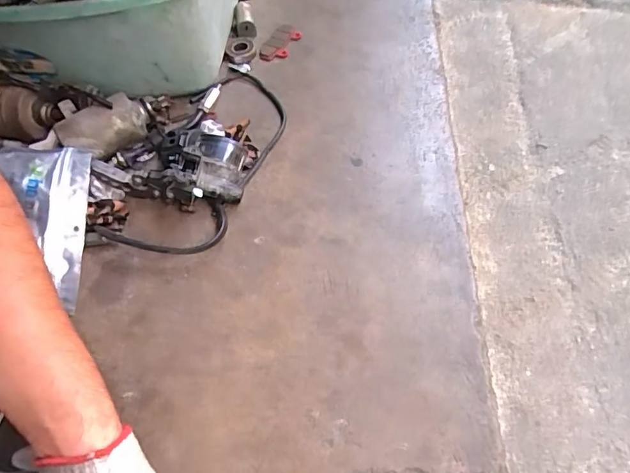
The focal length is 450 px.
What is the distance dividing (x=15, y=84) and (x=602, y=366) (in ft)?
2.291

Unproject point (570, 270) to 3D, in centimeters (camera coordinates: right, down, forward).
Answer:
(26.5, 3.5, 46.4)

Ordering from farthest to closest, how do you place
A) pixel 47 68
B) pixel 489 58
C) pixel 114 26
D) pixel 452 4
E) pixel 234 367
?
pixel 452 4 > pixel 489 58 > pixel 47 68 > pixel 114 26 > pixel 234 367

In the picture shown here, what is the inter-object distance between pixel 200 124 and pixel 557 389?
1.545 feet

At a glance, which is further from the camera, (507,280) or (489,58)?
(489,58)

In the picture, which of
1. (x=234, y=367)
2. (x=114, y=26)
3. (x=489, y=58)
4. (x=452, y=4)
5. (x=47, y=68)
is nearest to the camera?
(x=234, y=367)

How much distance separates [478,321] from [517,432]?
9.7 cm

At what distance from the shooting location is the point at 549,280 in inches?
17.87

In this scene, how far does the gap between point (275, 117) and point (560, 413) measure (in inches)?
17.22

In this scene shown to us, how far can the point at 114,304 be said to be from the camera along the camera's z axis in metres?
0.459

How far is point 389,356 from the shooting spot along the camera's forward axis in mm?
410

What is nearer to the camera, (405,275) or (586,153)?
(405,275)

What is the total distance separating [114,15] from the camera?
0.461 m

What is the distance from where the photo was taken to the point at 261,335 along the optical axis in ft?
1.399

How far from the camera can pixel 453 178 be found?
0.504 meters

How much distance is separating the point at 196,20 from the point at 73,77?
17.0cm

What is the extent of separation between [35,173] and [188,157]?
16.3 cm

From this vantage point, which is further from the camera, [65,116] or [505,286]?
[65,116]

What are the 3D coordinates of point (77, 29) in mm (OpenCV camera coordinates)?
(-256, -223, 484)

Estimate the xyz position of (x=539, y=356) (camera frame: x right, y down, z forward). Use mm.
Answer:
(206, 110, 412)

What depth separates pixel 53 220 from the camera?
1.540ft

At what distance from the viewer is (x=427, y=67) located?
0.604 metres

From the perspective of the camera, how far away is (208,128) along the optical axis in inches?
21.45
